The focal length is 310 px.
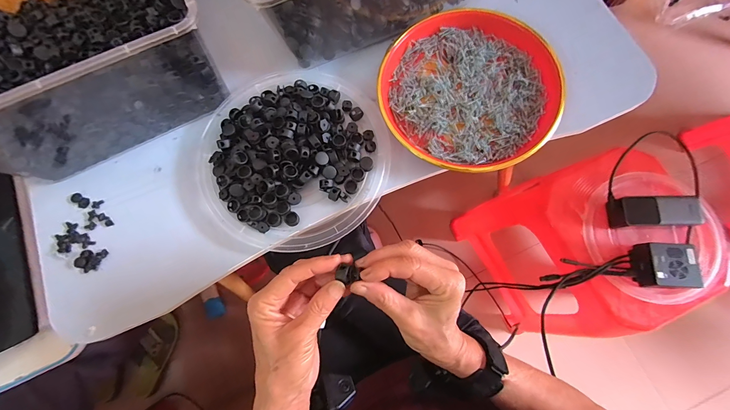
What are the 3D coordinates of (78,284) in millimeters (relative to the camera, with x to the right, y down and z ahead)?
(-332, 92, 357)

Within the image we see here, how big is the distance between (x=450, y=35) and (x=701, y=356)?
1.48m

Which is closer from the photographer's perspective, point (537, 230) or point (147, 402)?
point (537, 230)

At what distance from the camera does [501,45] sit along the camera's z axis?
1.336ft

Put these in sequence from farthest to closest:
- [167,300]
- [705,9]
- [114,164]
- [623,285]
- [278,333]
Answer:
[705,9], [623,285], [114,164], [167,300], [278,333]

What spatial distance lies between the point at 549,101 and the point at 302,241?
13.52 inches

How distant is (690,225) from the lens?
21.98 inches

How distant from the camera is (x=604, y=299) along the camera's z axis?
22.33 inches

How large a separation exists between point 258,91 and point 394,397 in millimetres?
419

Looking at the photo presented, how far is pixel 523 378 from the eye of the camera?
0.985 feet

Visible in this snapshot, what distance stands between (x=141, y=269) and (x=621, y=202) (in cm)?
75.7

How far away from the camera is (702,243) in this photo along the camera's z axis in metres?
0.57

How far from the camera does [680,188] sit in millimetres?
601

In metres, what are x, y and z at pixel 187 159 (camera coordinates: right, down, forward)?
(-0.227, -0.058, 0.394)

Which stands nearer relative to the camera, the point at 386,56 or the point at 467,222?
the point at 386,56

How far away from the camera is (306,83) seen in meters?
0.41

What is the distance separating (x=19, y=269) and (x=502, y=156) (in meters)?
0.66

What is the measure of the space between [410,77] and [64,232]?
0.47 meters

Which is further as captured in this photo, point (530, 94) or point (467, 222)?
point (467, 222)

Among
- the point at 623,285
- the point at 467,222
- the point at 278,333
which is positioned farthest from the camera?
the point at 467,222

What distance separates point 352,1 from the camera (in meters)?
0.39

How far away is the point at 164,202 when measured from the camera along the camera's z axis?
1.265 ft

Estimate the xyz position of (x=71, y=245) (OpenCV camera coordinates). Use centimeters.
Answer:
(-35.1, 4.9, 36.9)
